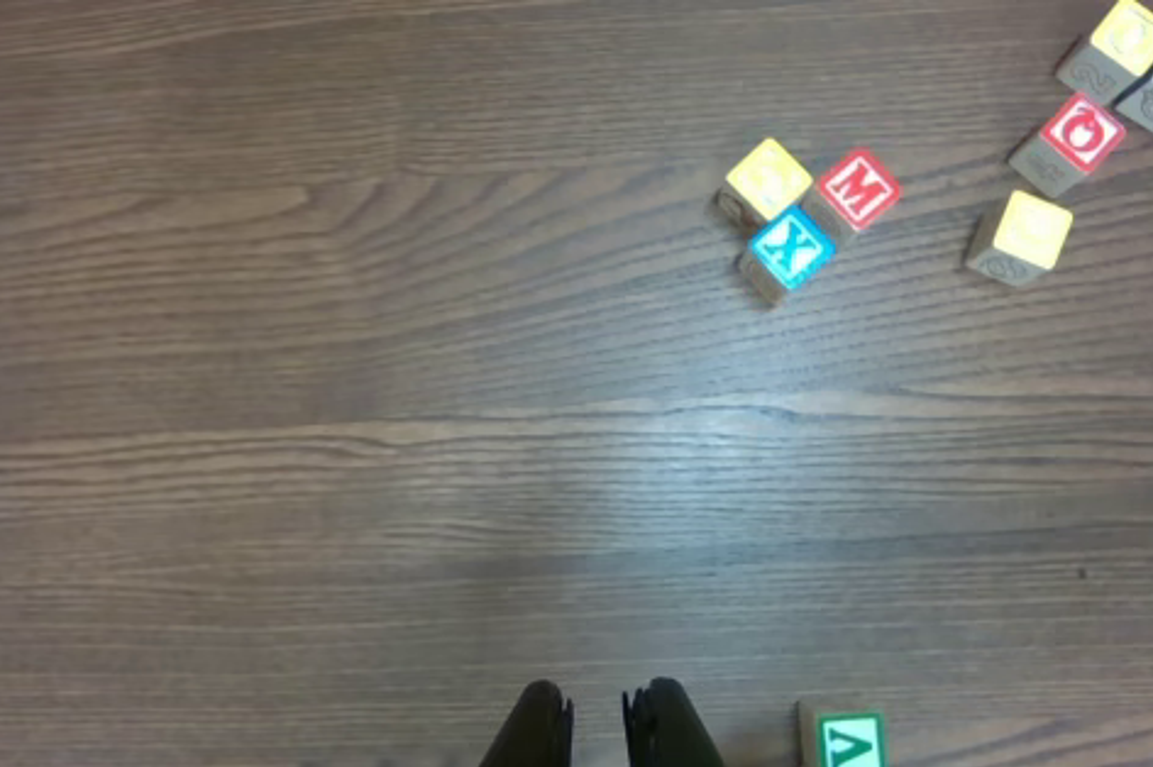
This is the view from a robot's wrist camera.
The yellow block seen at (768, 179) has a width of 0.030 meters.
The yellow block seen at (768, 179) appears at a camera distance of 0.367 meters.
